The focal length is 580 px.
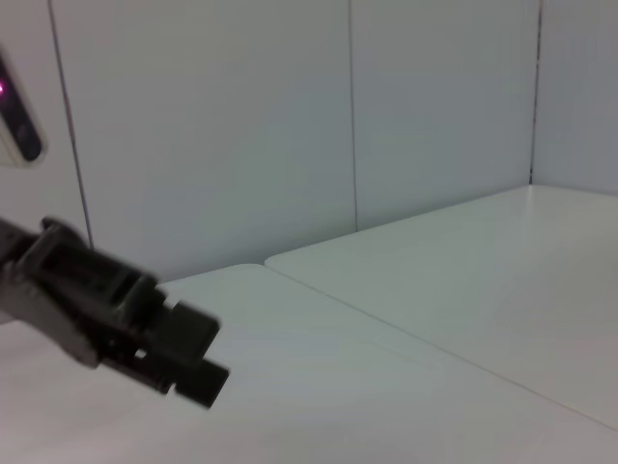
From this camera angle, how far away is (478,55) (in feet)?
3.188

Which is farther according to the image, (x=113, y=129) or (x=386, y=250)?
(x=386, y=250)

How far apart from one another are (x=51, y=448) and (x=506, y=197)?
0.846 meters

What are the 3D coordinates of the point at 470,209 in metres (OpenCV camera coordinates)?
(0.262, -0.042, 0.985)

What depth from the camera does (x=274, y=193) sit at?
2.714 ft

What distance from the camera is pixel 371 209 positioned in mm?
936

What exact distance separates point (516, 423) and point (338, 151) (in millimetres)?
536

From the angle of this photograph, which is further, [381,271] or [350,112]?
[350,112]

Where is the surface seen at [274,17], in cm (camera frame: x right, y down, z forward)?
(-5.2, -27.9, 76.1)

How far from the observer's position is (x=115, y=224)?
715 mm

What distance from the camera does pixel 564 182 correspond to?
1.062m

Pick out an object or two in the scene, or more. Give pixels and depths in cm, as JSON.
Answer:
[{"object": "pale panelled wall", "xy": [291, 126], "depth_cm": 81.4}]

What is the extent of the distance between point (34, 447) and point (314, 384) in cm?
21.0

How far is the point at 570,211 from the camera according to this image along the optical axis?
36.66 inches

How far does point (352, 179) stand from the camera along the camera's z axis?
89.9 cm

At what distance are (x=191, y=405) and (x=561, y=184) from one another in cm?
84.5

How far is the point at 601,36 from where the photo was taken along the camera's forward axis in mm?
948

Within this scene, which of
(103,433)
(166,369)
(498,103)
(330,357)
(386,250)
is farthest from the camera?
(498,103)
